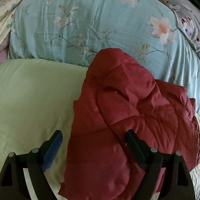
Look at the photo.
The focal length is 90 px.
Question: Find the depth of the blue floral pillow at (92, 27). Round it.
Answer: 21 cm

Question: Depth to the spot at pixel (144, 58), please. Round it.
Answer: 24 cm

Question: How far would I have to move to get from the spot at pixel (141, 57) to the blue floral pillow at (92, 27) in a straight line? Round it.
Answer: 16 cm

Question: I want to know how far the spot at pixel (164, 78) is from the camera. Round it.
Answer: 28 cm

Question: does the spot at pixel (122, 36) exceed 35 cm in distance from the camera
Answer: no

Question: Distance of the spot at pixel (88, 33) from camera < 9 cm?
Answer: no

